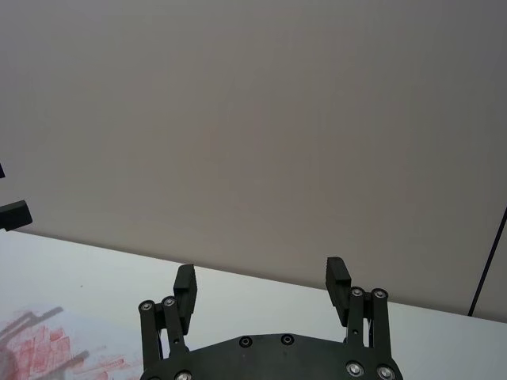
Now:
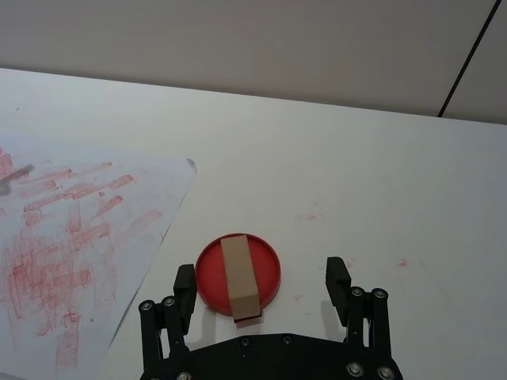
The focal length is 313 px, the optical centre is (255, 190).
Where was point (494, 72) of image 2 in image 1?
out of view
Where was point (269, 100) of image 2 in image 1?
[307, 283]
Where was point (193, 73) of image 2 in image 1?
[240, 253]
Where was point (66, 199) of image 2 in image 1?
out of view
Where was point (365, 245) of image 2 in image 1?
out of view
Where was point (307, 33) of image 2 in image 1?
[343, 232]
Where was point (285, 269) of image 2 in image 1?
out of view
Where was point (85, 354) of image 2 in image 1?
out of view
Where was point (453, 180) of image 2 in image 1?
out of view
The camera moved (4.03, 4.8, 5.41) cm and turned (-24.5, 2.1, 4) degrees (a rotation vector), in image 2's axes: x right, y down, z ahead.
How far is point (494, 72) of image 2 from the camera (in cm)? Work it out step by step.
In image 1: out of view, so can't triangulate
Depth ≈ 35.4 cm
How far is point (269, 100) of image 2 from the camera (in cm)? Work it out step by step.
In image 1: (307, 283)
Lens distortion: small
Corrected for the turn = (307, 283) rotated by (24.5, -2.1, -4) degrees = (295, 143)
Parallax in y = 143 - 100 = 43 px
Pixels from centre = 143 - 190 = -47 px
Depth = (focal length · move down - pixels from centre · move ahead) / parallax = (313 · 4.8 - (-47) · 5.41) / 43 = (1502.4 - (-254.27)) / 43 = 1756.67 / 43 = 40.9 cm
